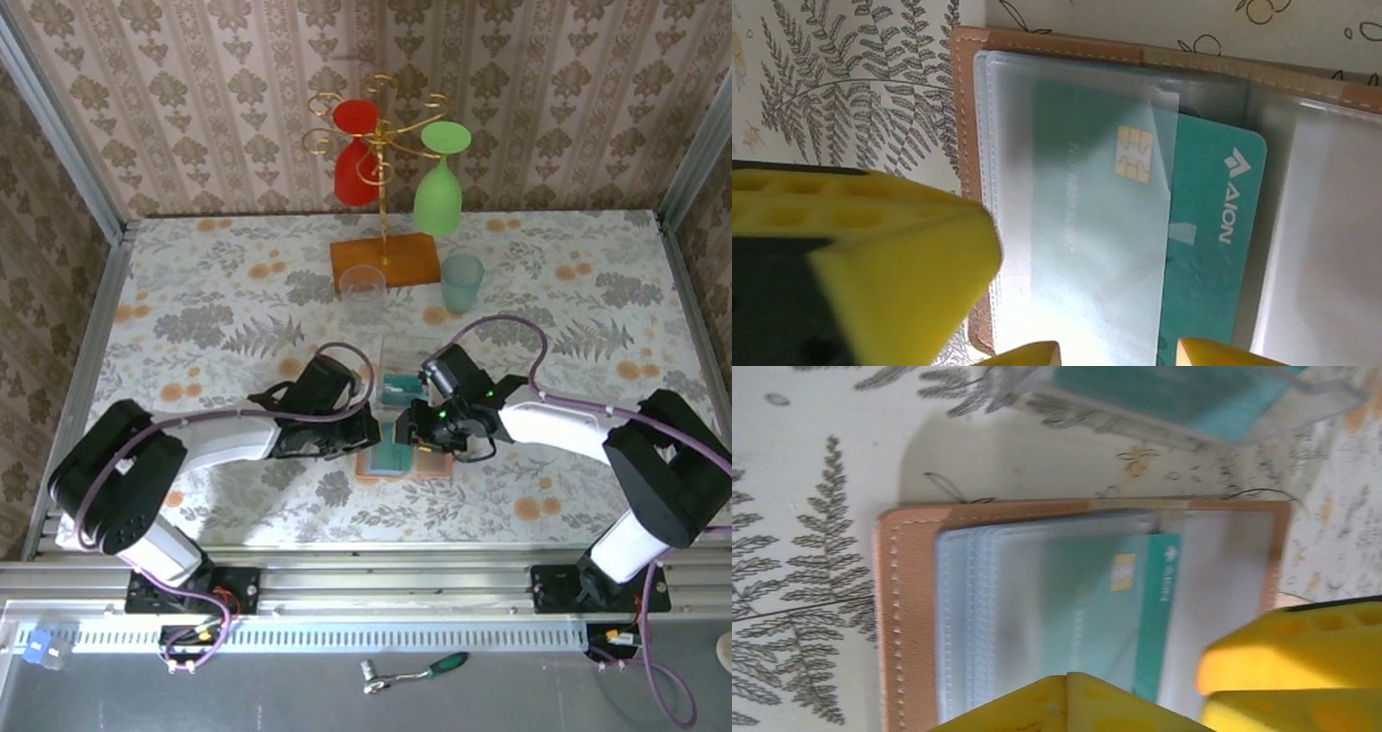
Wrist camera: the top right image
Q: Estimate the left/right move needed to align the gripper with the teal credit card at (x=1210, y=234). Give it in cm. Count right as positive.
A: 1.7
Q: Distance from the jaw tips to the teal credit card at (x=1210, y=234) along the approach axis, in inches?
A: 0.6
